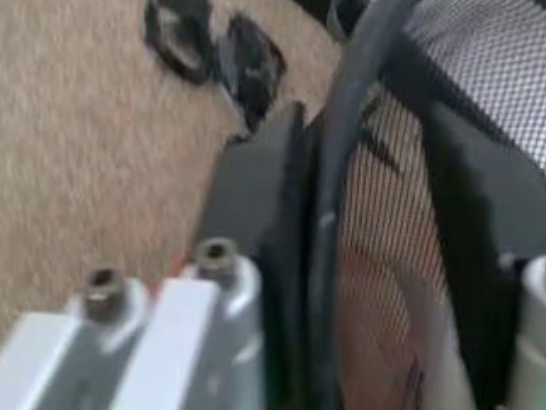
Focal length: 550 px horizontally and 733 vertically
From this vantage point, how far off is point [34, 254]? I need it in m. 0.35 meters
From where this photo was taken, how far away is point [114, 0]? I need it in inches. 16 inches
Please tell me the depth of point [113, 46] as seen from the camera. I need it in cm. 41 centimeters
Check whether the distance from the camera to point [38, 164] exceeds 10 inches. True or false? true
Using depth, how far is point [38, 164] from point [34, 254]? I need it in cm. 4 centimeters
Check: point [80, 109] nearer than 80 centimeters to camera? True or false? true
